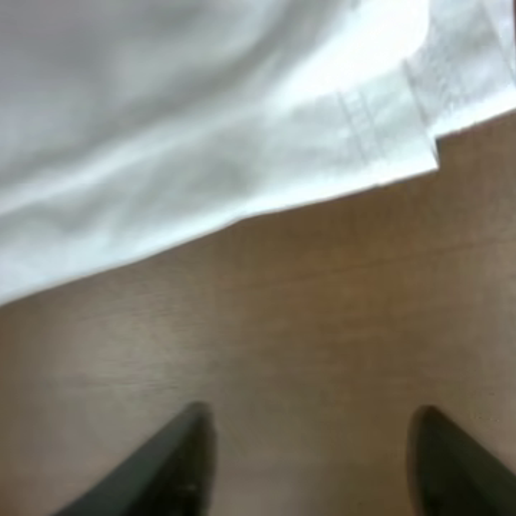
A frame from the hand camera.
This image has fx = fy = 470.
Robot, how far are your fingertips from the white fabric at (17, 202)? approx. 165 millimetres
